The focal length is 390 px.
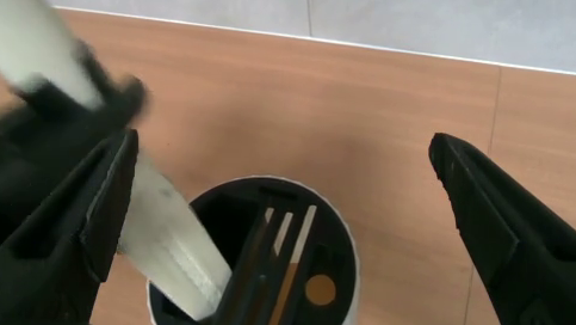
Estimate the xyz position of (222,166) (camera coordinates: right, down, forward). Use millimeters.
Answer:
(-102, 6, 599)

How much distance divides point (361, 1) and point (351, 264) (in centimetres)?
51.5

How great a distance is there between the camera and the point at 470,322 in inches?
17.11

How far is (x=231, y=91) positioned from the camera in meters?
0.708

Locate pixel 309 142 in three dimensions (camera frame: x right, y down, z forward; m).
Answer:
(0.032, -0.031, 0.610)

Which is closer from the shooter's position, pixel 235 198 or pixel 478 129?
pixel 235 198

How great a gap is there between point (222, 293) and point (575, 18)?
60.8 centimetres

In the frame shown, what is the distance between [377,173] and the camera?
56.0cm

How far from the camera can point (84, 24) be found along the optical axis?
90.1cm

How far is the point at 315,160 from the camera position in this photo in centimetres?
58.7

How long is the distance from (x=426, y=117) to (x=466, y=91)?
87 millimetres

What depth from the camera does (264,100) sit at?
2.237 feet

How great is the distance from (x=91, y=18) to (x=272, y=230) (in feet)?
2.881

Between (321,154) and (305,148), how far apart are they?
0.027 m

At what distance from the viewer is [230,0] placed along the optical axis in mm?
742

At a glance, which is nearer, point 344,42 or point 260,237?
point 260,237

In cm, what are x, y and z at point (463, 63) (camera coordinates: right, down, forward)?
(29.4, -16.7, 67.3)

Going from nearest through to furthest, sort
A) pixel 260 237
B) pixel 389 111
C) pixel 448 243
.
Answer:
pixel 260 237
pixel 448 243
pixel 389 111

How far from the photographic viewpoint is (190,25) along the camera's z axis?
2.776 feet

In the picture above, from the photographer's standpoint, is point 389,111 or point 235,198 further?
point 389,111

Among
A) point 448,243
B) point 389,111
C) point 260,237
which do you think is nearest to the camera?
point 260,237

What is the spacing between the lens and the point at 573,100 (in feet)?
2.002

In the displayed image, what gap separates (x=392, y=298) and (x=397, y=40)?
0.439 meters
